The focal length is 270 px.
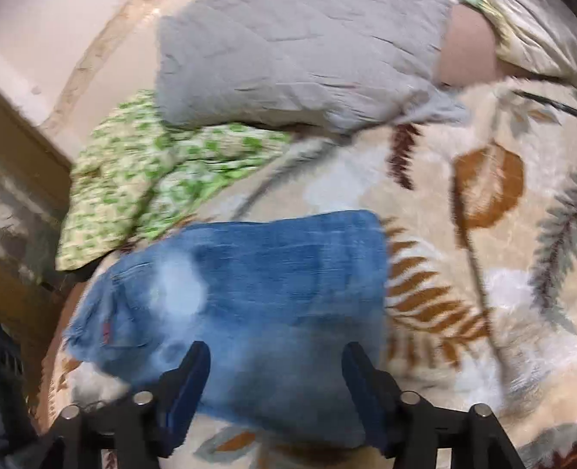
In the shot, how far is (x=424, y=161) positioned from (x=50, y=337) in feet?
4.257

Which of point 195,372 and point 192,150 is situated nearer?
point 195,372

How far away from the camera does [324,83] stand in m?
0.312

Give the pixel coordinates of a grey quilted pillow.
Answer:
[294,45]

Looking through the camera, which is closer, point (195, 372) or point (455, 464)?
point (455, 464)

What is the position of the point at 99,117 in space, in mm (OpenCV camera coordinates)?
(-776, -536, 838)

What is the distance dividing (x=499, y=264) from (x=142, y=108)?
68.0cm

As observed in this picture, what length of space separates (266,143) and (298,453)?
42.8 cm

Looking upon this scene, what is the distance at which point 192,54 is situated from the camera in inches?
16.01

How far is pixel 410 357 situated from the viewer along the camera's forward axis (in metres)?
0.156

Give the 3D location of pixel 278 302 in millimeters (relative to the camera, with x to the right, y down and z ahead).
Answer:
(-8, 52, 198)

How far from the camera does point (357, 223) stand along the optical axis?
0.677 feet

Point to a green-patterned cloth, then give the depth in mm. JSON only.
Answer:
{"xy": [148, 178], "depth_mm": 449}

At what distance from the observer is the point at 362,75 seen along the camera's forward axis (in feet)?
0.954

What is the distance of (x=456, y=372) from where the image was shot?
0.430 feet

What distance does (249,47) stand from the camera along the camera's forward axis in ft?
1.132

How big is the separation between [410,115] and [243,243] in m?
0.285

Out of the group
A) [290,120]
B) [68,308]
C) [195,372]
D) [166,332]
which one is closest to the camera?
[195,372]

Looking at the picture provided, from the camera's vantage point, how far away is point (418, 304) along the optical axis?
0.180m
